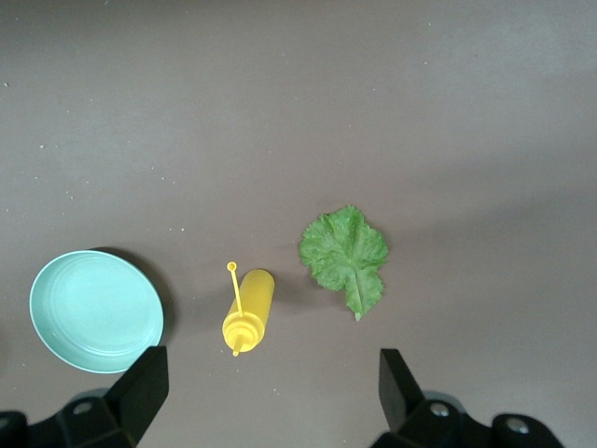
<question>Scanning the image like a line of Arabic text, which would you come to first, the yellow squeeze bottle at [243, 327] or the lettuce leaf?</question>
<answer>the lettuce leaf</answer>
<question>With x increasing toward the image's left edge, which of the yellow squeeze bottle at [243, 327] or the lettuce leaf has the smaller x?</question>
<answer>the lettuce leaf</answer>
